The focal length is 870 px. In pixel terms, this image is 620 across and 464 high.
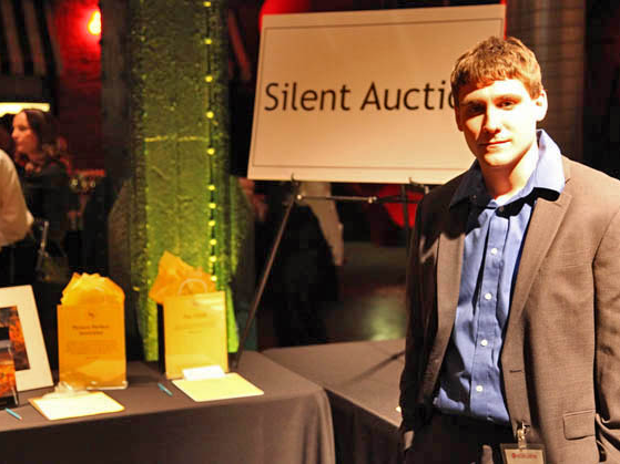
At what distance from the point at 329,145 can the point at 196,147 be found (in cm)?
54

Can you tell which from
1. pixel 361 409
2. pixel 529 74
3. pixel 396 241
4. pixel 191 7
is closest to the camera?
pixel 529 74

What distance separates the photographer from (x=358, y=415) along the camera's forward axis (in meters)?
2.57

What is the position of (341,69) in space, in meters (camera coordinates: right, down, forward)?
(0.10, -0.54, 2.87)

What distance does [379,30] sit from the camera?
2.84m

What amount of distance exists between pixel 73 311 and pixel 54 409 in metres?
0.31

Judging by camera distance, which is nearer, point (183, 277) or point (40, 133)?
point (183, 277)

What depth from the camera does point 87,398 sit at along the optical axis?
8.30 ft

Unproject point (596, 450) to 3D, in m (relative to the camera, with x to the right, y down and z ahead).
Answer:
(0.51, 0.39, 1.54)

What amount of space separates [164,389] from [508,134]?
1.45 meters

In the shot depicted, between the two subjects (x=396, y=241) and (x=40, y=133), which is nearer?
(x=40, y=133)

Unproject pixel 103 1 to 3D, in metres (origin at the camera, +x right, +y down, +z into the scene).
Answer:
(-0.73, -0.82, 3.11)

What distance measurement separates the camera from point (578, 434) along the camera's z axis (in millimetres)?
1538

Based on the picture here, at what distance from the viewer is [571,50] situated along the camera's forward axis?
23.3 feet

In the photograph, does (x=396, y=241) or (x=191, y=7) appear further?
(x=396, y=241)

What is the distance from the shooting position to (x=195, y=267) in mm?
3164

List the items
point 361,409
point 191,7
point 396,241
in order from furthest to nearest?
point 396,241, point 191,7, point 361,409

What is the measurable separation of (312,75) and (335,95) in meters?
0.11

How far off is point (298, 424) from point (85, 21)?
5.78 ft

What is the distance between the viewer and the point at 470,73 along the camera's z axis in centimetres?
164

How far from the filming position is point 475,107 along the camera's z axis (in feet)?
5.47

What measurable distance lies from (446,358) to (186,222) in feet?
5.29

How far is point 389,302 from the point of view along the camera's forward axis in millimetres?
7345
